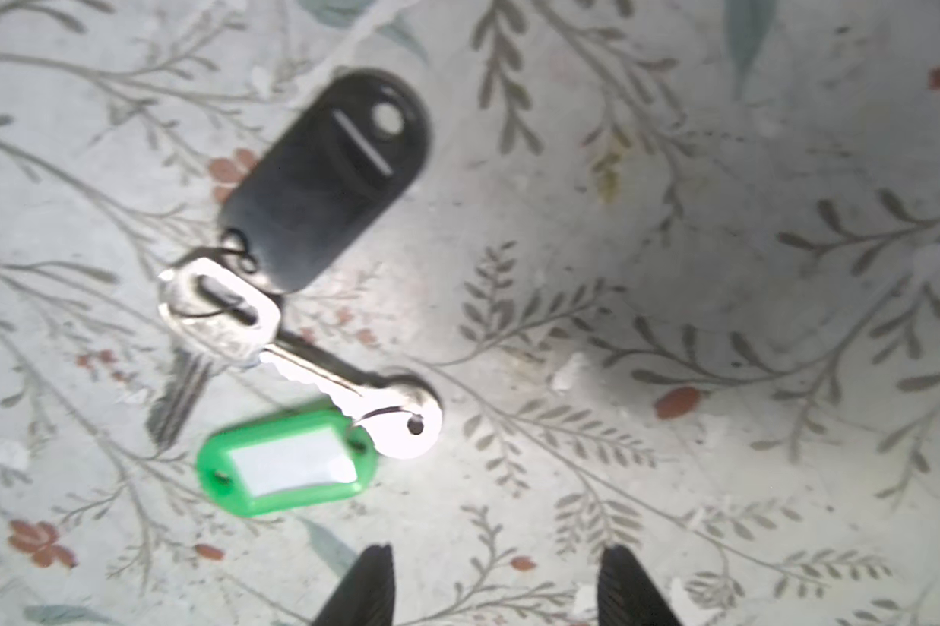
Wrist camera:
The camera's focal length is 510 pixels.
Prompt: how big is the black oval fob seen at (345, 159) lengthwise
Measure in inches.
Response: I'd put the black oval fob seen at (345, 159) at 1.8 inches.

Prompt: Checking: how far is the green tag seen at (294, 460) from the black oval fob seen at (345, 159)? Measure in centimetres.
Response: Best guess: 6.9 centimetres.

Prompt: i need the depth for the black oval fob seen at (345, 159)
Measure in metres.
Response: Around 0.097 metres.

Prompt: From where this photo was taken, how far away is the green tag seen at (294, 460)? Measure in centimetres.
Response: It's about 12.2 centimetres away.

